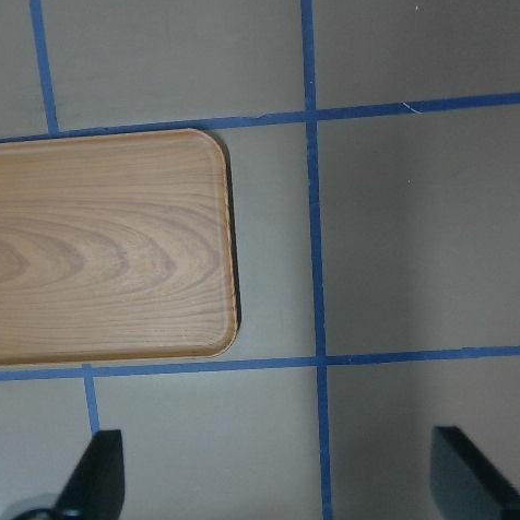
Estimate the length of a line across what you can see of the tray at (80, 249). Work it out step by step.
Real size ≈ 22.5 cm
Edges: (65, 140), (82, 361)
Size in pixels = √((82 - 65)² + (361 - 140)²) = 222 px
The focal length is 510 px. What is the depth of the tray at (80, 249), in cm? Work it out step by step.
Depth = focal length × real size / size in pixels = 510 × 22.5 / 222 = 51.7 cm
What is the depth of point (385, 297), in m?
0.499
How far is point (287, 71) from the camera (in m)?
0.461
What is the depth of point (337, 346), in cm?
51.2
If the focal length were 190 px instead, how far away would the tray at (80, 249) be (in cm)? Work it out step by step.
Depth = focal length × real size / size in pixels = 190 × 22.5 / 222 = 19.3 cm
